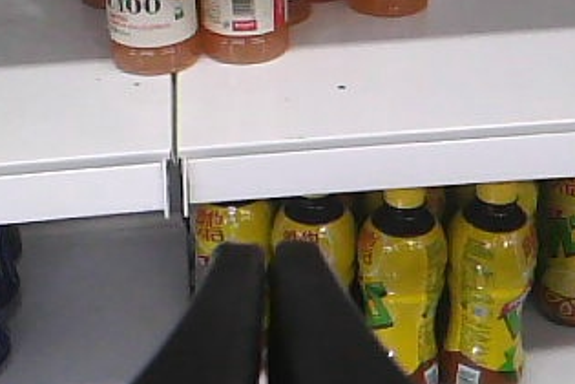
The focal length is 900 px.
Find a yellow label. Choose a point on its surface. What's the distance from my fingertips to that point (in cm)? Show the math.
Where the fingertips would meet: at (269, 309), depth ≈ 12.0 cm
Yellow label: at (402, 267), depth ≈ 67.1 cm
Forward = object depth - fingertip depth = 67.1 - 12.0 = 55.1 cm
Right of the fingertips ≈ 9.9 cm
Down from the fingertips ≈ 10.7 cm
Distance = sqrt(forward^2 + right^2 + down^2) = sqrt(55.1^2 + 9.9^2 + 10.7^2) = 57.0 cm
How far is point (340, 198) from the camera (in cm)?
69.4
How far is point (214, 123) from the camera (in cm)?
56.7
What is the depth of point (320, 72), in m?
0.63
